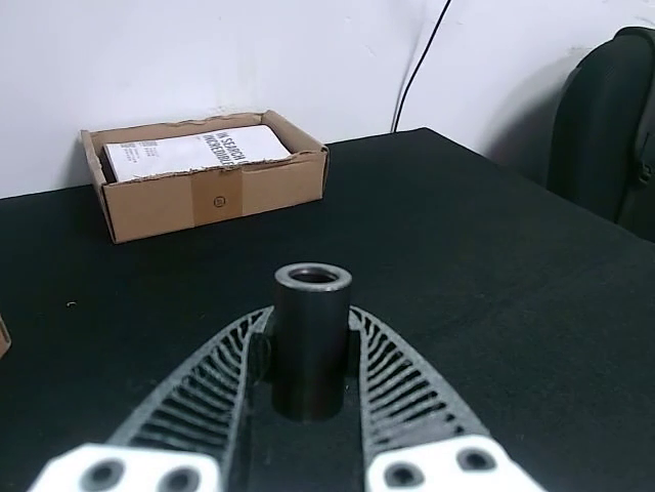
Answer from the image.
Is the dark bag at [614, 122] or is the box at [204, 185] the farther one from the camera?
Answer: dark bag
Give the depth of the upright black sleeve at [310, 358] relative to the camera. Answer in inches. Number only.
Answer: 4.7
Range to the spot at pixel [200, 269], in inches? Number only.
Answer: 13.8
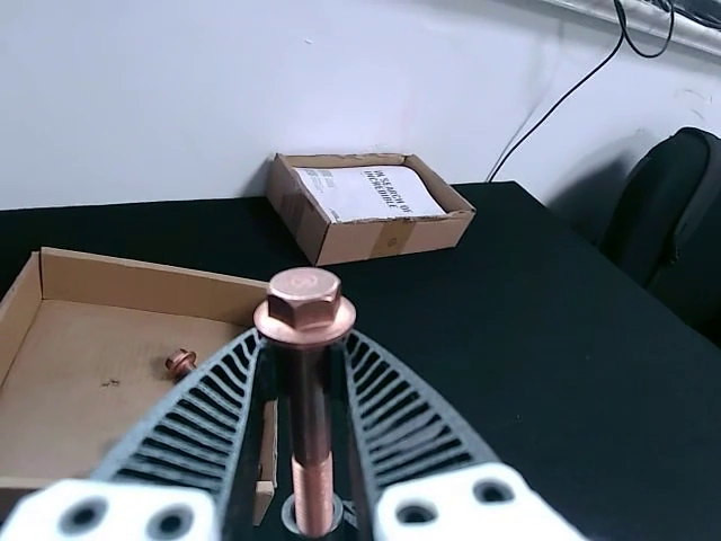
Is the spot at pixel [513, 18] or is the spot at pixel [629, 458] the farther one from the camera?
Answer: spot at pixel [513, 18]
Give the depth of the spot at pixel [602, 45] relative to the camera. Answer in inches. Number only.
Answer: 27.7
Range to the spot at pixel [240, 206], in inches? Number only.
Answer: 18.5
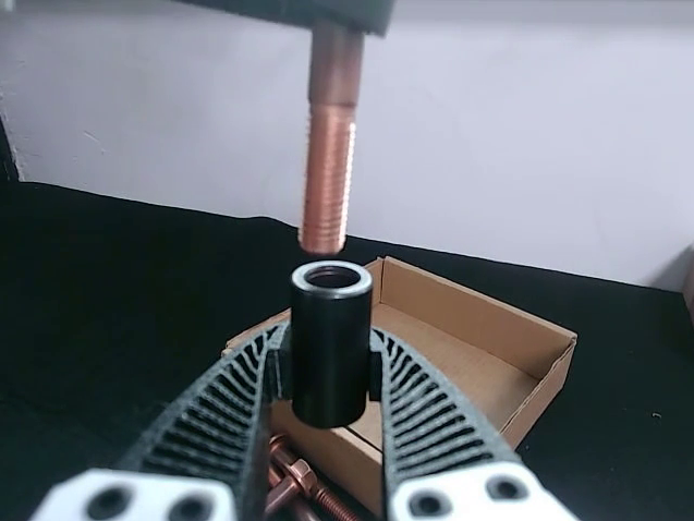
Is the spot at pixel [22, 82] or is the short black cylindrical sleeve at [330, 315] the farther one from the camera?
Answer: spot at pixel [22, 82]
Give the depth of the spot at pixel [68, 262] relative to the camera. Answer in inches. Number only.
Answer: 21.0
Range to the spot at pixel [157, 200], in inches? Number only.
Answer: 24.4
